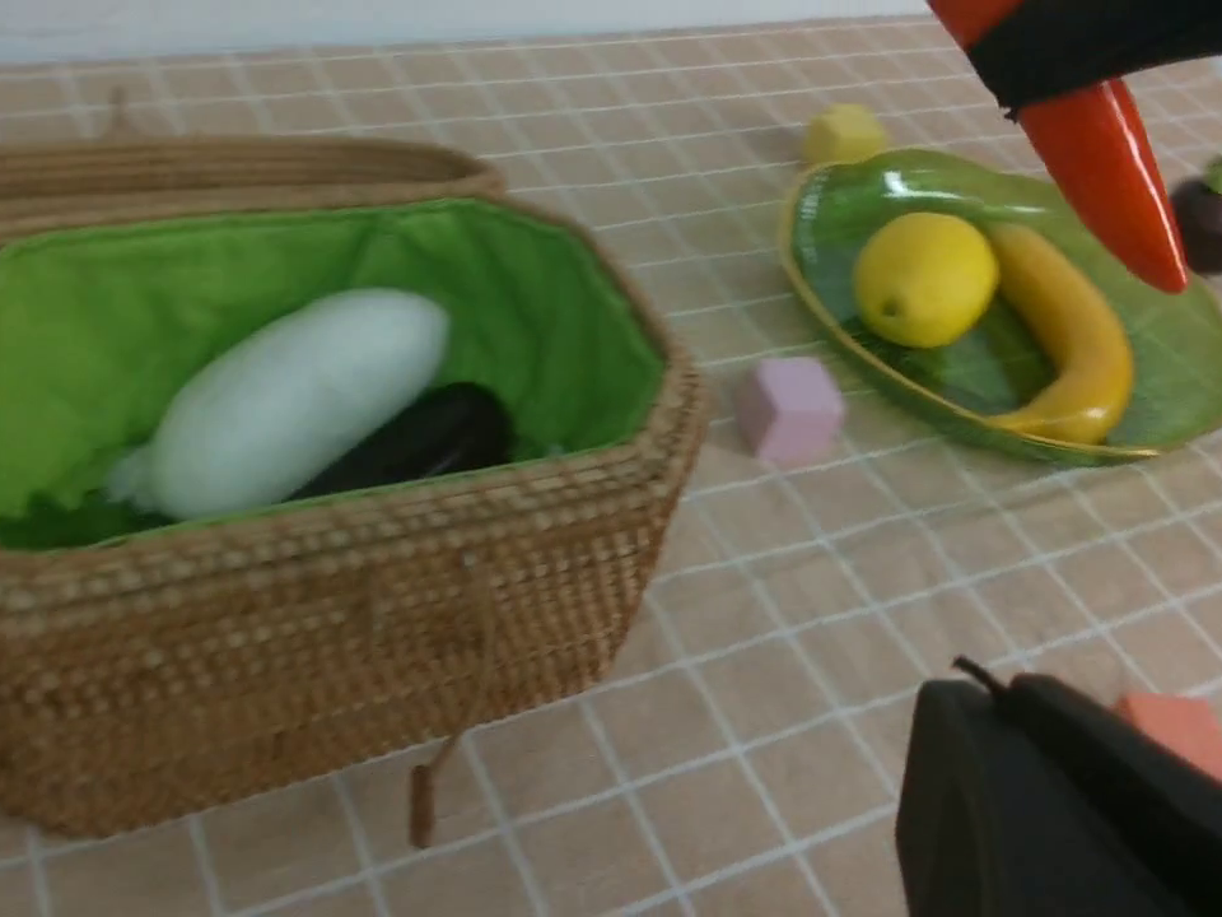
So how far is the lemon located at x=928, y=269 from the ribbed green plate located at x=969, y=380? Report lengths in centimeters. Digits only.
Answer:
7.7
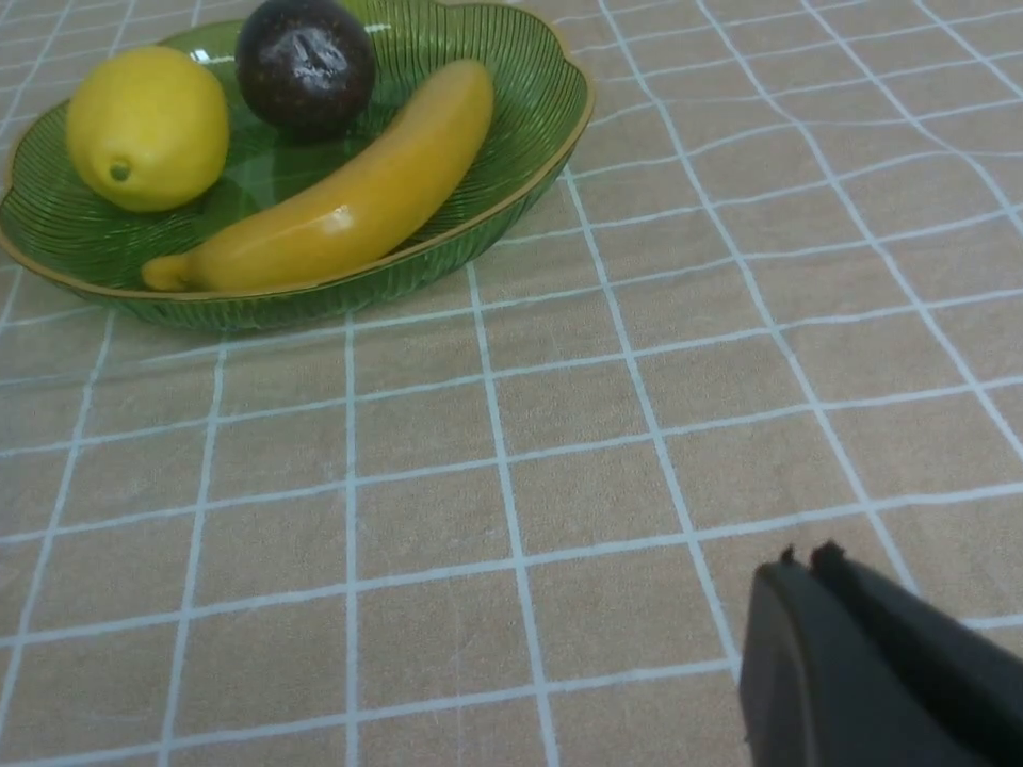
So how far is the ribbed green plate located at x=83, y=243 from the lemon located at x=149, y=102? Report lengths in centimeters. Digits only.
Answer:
6.6
